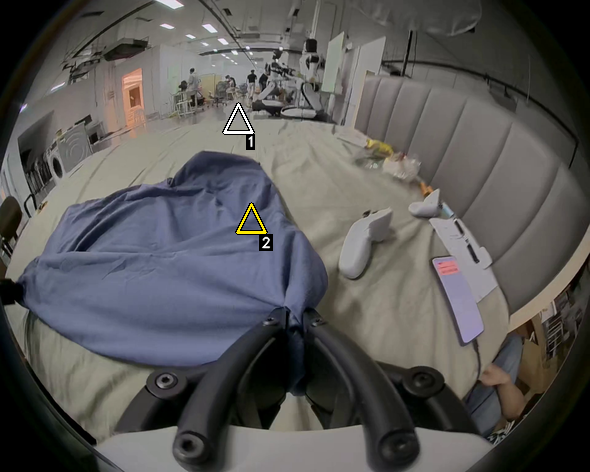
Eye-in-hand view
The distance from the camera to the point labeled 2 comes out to 212 mm.
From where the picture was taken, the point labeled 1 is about 3137 mm away.
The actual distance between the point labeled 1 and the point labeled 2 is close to 4073 mm.
